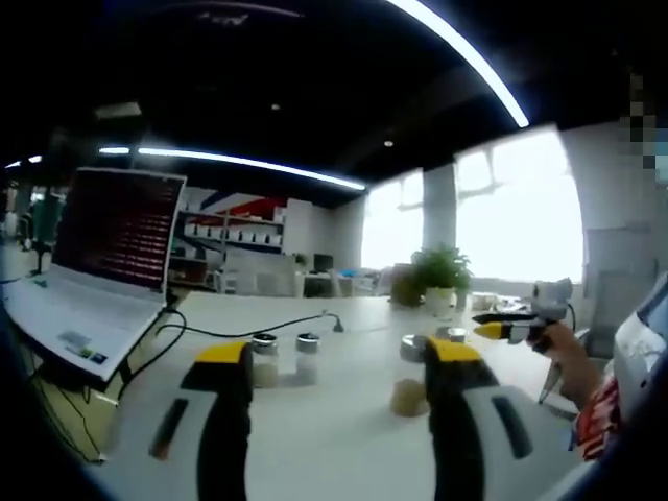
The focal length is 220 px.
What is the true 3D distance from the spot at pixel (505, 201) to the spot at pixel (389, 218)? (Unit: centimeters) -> 223.8 centimeters
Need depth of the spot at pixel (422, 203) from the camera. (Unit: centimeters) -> 324.7 centimeters
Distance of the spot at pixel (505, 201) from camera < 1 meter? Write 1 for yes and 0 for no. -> 0
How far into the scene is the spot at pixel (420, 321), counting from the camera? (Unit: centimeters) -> 83.7 centimeters
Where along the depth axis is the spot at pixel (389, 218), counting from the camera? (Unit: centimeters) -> 398.9 centimeters
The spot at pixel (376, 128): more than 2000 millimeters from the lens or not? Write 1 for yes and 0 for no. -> 1
